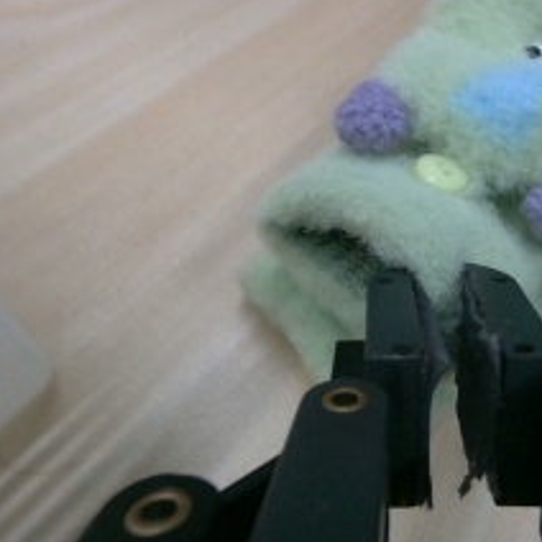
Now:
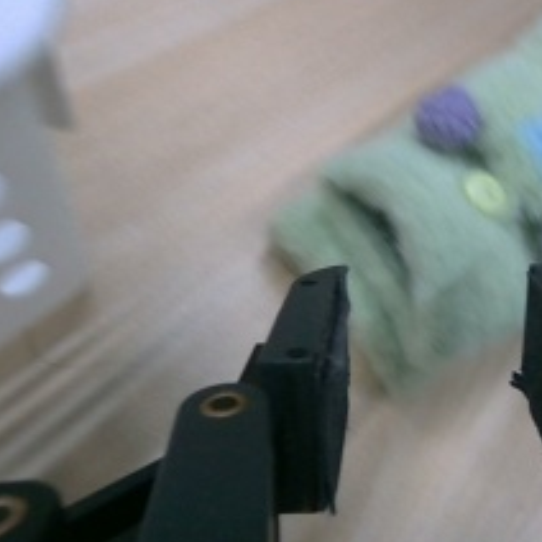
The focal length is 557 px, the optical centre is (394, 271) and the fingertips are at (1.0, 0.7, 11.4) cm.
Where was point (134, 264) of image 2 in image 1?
[102, 351]
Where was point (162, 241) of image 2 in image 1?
[129, 322]
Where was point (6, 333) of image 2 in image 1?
out of view
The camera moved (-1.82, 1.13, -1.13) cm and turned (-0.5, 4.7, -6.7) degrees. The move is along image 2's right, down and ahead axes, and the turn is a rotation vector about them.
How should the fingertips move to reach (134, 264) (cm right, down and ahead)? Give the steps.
Same point in image 1: (102, 351)
Lens distortion: small
Corrected for the turn = (102, 351) rotated by (0.5, -4.7, 6.7) degrees = (34, 311)
Parallax in x = 34 - 134 = -100 px
Pixels from centre = 34 - 394 = -360 px
Depth = (focal length · move right - pixels from centre · move ahead) / parallax = (557 · (-1.82) - (-360) · (-1.13)) / (-100) = (-1013.74 - 406.8) / (-100) = -1420.54 / (-100) = 14.2 cm
Right of the camera = (x - centre x) · depth / focal length = (134 - 394) · 14.2 / 557 = -6.6 cm
Down from the camera = (y - centre y) · depth / focal length = (264 - 271) · 14.2 / 557 = -0.2 cm
From the fingertips = (right, down, depth) - fingertips = (-6.6, -0.2, 14.2) - (1.0, 0.7, 11.4) = (-7.6, -0.9, 2.8) cm
Between the fingers? no
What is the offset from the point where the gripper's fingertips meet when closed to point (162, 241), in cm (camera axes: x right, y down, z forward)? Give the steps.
Same point in image 1: (129, 322)
Lens distortion: small
Corrected for the turn = (129, 322) rotated by (0.5, -4.7, 6.7) degrees = (67, 284)
Parallax in x = 67 - 162 = -95 px
Pixels from centre = 67 - 394 = -327 px
Depth = (focal length · move right - pixels from centre · move ahead) / parallax = (557 · (-1.82) - (-327) · (-1.13)) / (-95) = (-1013.74 - 369.51) / (-95) = -1383.25 / (-95) = 14.6 cm
Right of the camera = (x - centre x) · depth / focal length = (162 - 394) · 14.6 / 557 = -6.1 cm
Down from the camera = (y - centre y) · depth / focal length = (241 - 271) · 14.6 / 557 = -0.8 cm
From the fingertips = (right, down, depth) - fingertips = (-6.1, -0.8, 14.6) - (1.0, 0.7, 11.4) = (-7.1, -1.5, 3.2) cm
Between the fingers? no
